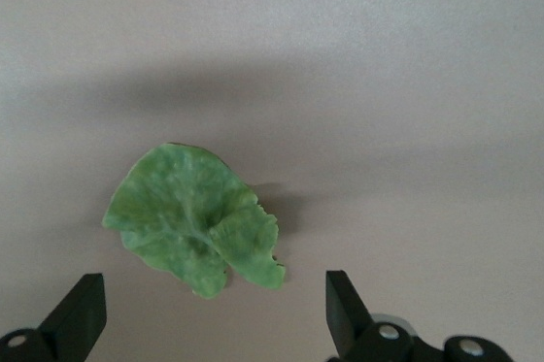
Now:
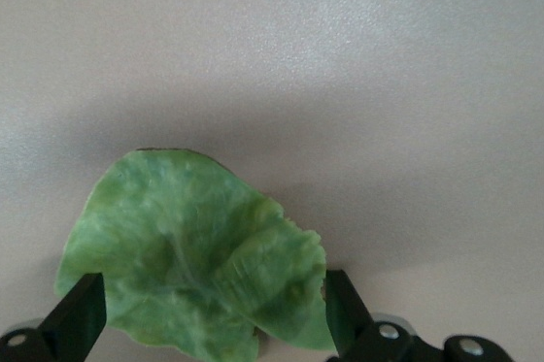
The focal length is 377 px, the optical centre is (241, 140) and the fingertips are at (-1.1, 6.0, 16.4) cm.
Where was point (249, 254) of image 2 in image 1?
[231, 223]
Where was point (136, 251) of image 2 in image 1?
[159, 208]
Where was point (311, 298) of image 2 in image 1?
[264, 255]
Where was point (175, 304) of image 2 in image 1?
[179, 244]
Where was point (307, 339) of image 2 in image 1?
[258, 278]
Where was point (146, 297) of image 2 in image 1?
[161, 237]
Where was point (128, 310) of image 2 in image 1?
[147, 243]
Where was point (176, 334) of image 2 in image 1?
[173, 264]
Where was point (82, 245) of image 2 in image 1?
[123, 197]
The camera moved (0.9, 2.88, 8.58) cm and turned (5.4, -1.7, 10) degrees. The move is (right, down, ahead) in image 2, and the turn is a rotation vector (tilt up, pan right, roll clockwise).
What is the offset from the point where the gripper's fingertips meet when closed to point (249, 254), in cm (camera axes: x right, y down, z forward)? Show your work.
Match in image 1: (231, 223)
Lens distortion: small
With the camera's turn undone = (231, 223) rotated by (-5.4, 1.7, -10) degrees = (260, 261)
Disparity in x = 260 - 249 = 11 px
Pixels from centre = 260 - 241 = 19 px
Depth = (focal length * move right - pixels from centre * move ahead) / disparity = (377 * 0.9 - 19 * 8.58) / 11 = (339.3 - 163.02) / 11 = 176.28 / 11 = 16.0 cm
Right of the camera = (x - centre x) * depth / focal length = (249 - 241) * 16.0 / 377 = 0.3 cm
Down from the camera = (y - centre y) * depth / focal length = (254 - 140) * 16.0 / 377 = 4.8 cm
Offset = (right, down, depth) - fingertips = (0.3, 4.8, 16.0) - (-1.1, 6.0, 16.4) = (1.4, -1.2, -0.4) cm
If I closed now, would that point be between the fingertips? maybe
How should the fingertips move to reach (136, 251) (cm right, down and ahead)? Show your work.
Match in image 1: (159, 208)
Lens distortion: small
With the camera's turn undone = (159, 208) rotated by (-5.4, 1.7, -10) degrees = (185, 257)
Disparity in x = 185 - 136 = 49 px
Pixels from centre = 185 - 241 = -56 px
Depth = (focal length * move right - pixels from centre * move ahead) / disparity = (377 * 0.9 - (-56) * 8.58) / 49 = (339.3 - (-480.48)) / 49 = 819.78 / 49 = 16.7 cm
Right of the camera = (x - centre x) * depth / focal length = (136 - 241) * 16.7 / 377 = -4.7 cm
Down from the camera = (y - centre y) * depth / focal length = (251 - 140) * 16.7 / 377 = 4.9 cm
Offset = (right, down, depth) - fingertips = (-4.7, 4.9, 16.7) - (-1.1, 6.0, 16.4) = (-3.6, -1.1, 0.3) cm
If I closed now, would that point be between the fingertips? maybe
